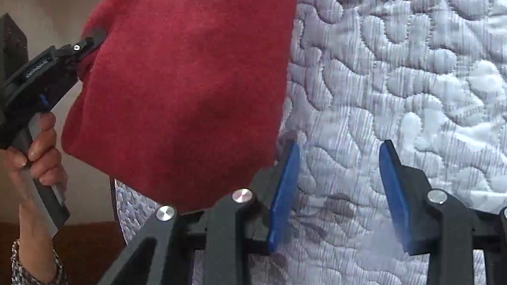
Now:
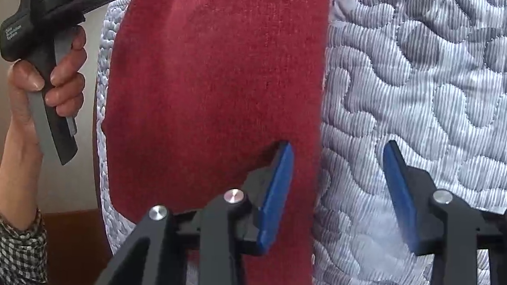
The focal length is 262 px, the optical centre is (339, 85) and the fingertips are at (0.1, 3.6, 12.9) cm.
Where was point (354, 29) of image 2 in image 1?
out of view
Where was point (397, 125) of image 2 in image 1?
[335, 51]
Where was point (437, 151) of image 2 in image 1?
[366, 67]
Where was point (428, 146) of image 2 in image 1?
[359, 63]
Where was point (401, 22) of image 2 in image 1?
out of view
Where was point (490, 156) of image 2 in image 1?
[409, 65]
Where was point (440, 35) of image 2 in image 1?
out of view
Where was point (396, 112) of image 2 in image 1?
[334, 41]
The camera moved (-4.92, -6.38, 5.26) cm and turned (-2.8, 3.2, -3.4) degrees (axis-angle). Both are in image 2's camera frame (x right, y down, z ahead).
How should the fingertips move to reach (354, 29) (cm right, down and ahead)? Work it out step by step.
Same point in image 1: out of view, so can't triangulate
Depth by eye ≈ 17.3 cm
Right of the camera = (x - centre x) · depth / focal length = (354 - 339) · 17.3 / 262 = 1.0 cm
Down from the camera = (y - centre y) · depth / focal length = (29 - 85) · 17.3 / 262 = -3.7 cm
From the fingertips = (right, down, depth) - fingertips = (1.0, -3.7, 17.3) - (0.1, 3.6, 12.9) = (0.9, -7.3, 4.4) cm
Between the fingers? no
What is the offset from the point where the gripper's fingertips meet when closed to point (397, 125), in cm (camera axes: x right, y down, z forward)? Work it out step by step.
Same point in image 1: (335, 51)
Lens distortion: small
Without the rotation = (335, 51) rotated by (2.8, -3.2, 3.4) degrees = (323, 37)
Disparity in y = 37 - 125 = -88 px
Pixels from centre = 37 - 85 = -48 px
Depth = (focal length · move down - pixels from centre · move ahead) / disparity = (262 · (-6.38) - (-48) · 5.26) / (-88) = (-1671.56 - (-252.48)) / (-88) = -1419.08 / (-88) = 16.1 cm
Right of the camera ≈ 3.7 cm
Down from the camera ≈ 2.6 cm
From the fingertips = (right, down, depth) - fingertips = (3.7, 2.6, 16.1) - (0.1, 3.6, 12.9) = (3.6, -1.0, 3.2) cm
Between the fingers? no
